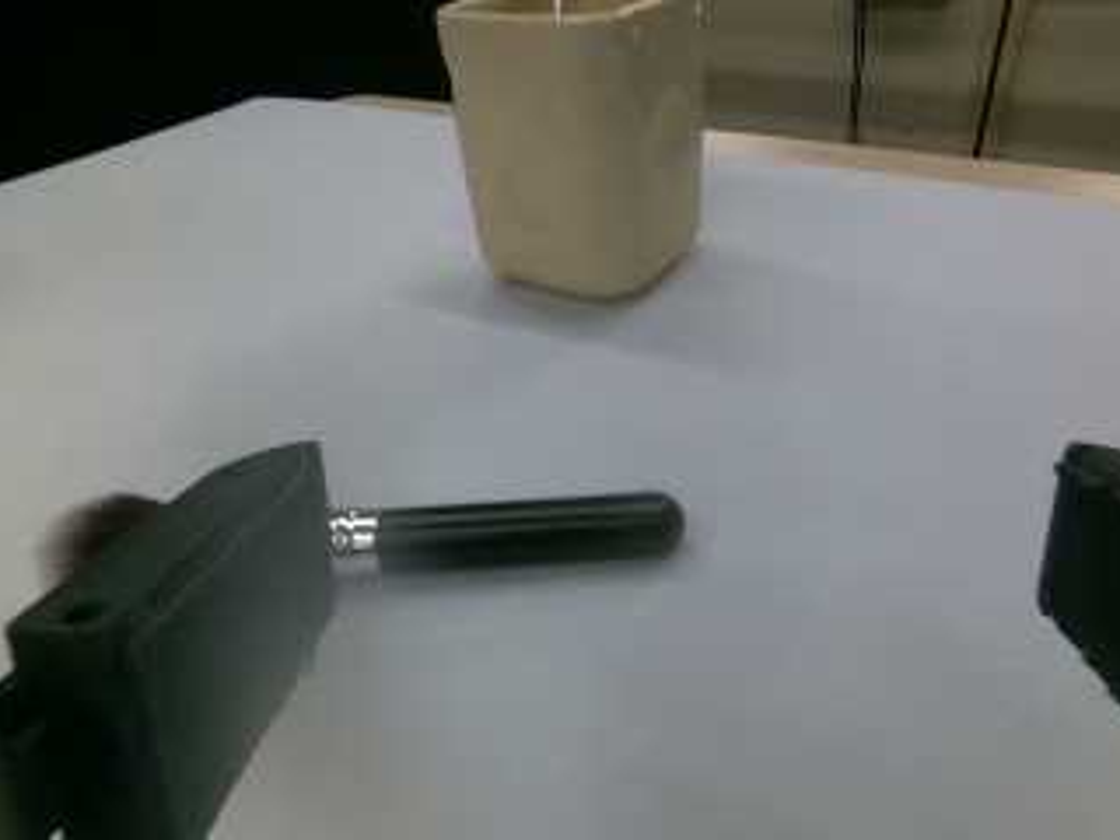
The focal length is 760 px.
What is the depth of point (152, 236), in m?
0.414
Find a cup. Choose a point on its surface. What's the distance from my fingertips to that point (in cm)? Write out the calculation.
Where the fingertips would meet: at (678, 461), depth ≈ 11.2 cm
Cup: at (575, 71), depth ≈ 25.4 cm
Forward = object depth − fingertip depth = 25.4 − 11.2 = 14.2 cm
Right of the fingertips ≈ -2.3 cm
Down from the fingertips ≈ -12.3 cm
Total distance = √(forward² + right² + down²) = √(14.2² + (-2.3)² + (-12.3)²) = 18.9 cm
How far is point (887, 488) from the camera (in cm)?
21.8
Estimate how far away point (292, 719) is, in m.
0.172
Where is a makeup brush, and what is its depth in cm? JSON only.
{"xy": [533, 533], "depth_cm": 19.6}
